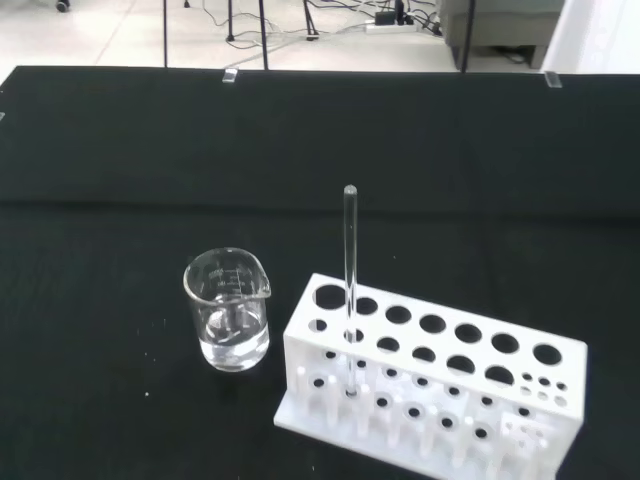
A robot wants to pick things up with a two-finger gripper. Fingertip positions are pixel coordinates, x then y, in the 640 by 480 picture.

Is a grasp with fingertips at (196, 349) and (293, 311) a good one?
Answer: No

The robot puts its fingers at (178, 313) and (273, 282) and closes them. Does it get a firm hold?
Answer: Yes

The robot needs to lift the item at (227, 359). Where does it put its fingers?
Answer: [[177, 307], [279, 288]]

